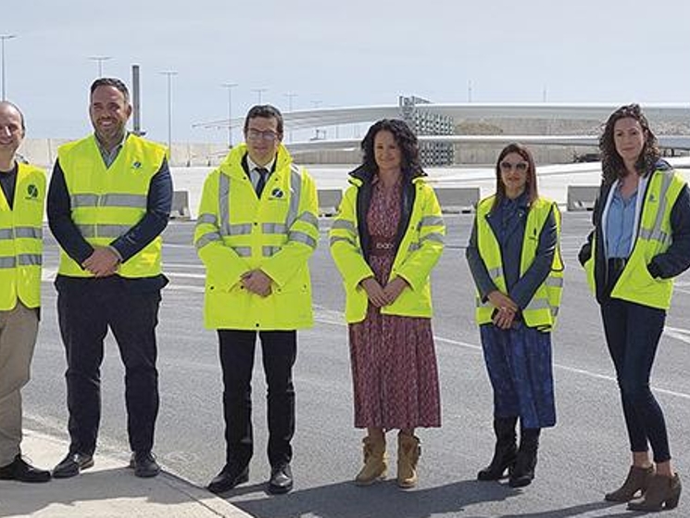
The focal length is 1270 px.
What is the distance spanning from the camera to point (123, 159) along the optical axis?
6.91 metres

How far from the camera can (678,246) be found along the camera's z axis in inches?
257

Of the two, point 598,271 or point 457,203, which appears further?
point 457,203

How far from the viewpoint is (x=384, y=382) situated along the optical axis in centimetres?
704

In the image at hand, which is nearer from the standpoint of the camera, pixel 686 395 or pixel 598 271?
pixel 598 271

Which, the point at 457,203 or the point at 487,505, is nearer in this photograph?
the point at 487,505

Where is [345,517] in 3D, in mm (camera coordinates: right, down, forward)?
(0, 1306, 6430)

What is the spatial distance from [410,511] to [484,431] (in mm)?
1959

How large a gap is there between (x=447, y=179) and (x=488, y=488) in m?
45.9

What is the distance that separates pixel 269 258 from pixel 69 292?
1.12 m

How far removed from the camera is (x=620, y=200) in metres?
6.70

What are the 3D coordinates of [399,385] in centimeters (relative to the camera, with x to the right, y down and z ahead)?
(30, 70, 701)

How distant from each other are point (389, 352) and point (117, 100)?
2017mm

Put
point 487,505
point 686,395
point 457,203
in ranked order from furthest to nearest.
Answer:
point 457,203 > point 686,395 > point 487,505

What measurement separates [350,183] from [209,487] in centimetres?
188

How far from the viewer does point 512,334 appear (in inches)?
281

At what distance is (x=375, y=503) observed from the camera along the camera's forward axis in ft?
21.9

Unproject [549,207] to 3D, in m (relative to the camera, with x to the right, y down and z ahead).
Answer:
(1.16, -0.29, 7.16)

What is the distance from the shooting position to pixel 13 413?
6.84 meters

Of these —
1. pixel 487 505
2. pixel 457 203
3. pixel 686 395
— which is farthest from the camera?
pixel 457 203

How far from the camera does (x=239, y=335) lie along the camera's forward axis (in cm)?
701

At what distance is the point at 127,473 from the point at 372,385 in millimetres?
1434

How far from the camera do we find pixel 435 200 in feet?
23.3
